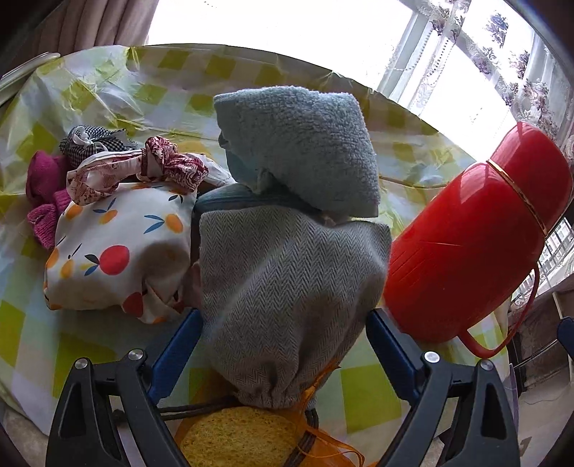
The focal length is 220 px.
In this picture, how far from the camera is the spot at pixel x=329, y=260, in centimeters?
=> roughly 9.1 cm
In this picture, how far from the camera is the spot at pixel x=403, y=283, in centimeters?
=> roughly 18.2 cm
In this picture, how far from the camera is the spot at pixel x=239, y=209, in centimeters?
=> roughly 10.9 cm
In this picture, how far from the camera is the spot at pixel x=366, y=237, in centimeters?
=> roughly 10.3 cm
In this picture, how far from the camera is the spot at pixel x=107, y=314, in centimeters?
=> roughly 12.0 cm
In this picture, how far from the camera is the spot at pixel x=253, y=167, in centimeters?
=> roughly 11.5 cm
